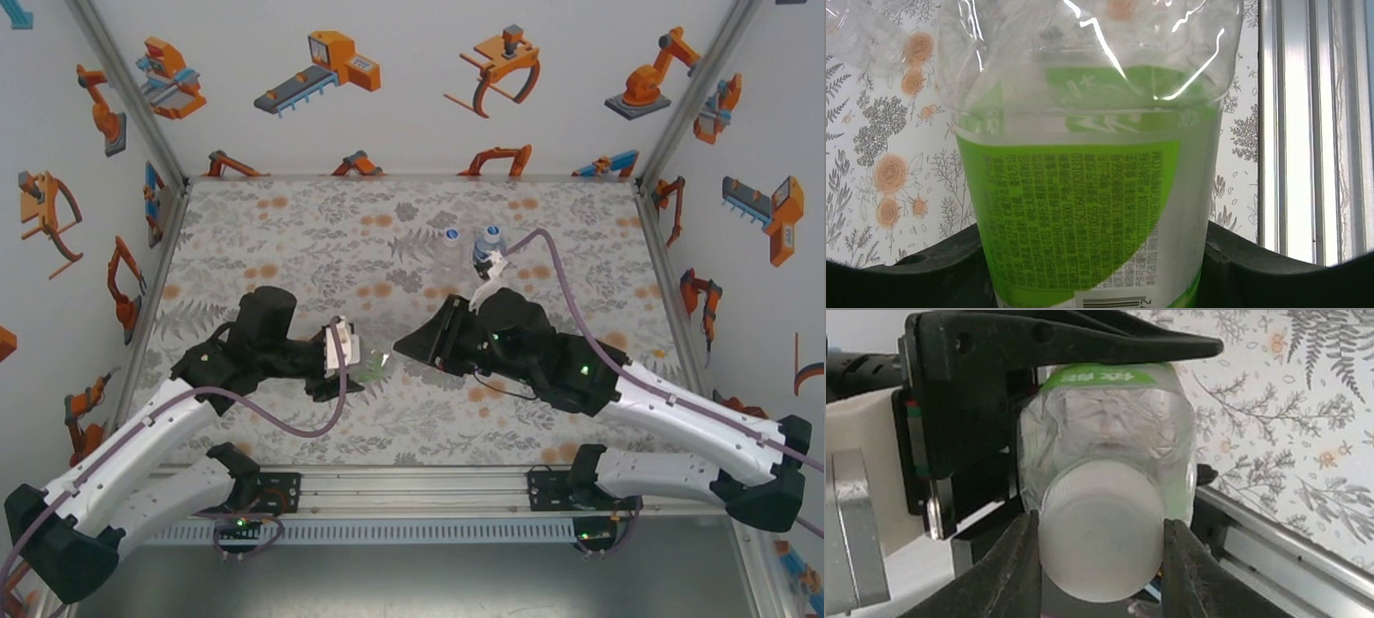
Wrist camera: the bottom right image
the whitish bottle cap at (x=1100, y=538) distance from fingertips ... 0.4 cm
